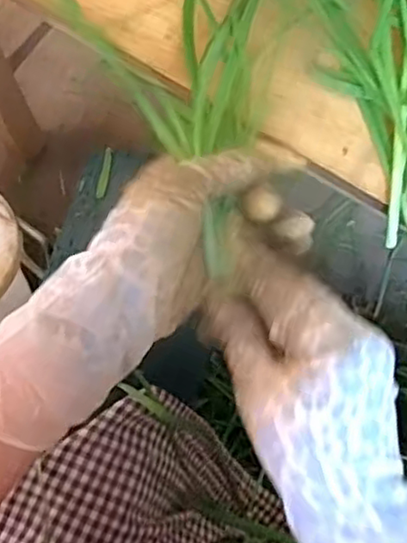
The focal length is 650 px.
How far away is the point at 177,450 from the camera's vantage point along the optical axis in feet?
1.707

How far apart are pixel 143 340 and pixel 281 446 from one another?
79 millimetres

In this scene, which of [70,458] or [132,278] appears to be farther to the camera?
[70,458]

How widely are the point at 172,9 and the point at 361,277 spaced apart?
2.169ft

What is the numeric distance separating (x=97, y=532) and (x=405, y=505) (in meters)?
0.235

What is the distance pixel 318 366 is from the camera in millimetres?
291

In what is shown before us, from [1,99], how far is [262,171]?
0.660 metres

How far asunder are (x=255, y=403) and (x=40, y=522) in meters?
0.218

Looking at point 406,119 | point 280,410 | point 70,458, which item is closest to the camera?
point 280,410

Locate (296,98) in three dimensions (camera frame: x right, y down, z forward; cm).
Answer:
(5.6, -10.6, 39.7)

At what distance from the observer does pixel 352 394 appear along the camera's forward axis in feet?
0.956

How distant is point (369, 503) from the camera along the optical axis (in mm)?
287

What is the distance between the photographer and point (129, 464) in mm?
472

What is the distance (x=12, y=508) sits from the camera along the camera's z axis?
1.473 ft

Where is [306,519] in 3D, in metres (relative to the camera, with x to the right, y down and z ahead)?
(0.041, 0.100, 0.292)

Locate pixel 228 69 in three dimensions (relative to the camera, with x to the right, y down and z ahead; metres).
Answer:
(0.015, -0.120, 0.378)

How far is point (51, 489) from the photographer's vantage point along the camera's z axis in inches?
17.63

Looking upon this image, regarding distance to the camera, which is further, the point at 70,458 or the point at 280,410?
the point at 70,458

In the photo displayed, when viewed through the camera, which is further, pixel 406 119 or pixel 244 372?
pixel 406 119

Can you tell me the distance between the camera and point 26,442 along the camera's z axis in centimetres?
32.0

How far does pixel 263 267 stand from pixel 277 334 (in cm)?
3.4

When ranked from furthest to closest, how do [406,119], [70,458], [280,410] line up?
[70,458] → [406,119] → [280,410]

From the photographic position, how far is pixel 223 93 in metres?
0.371
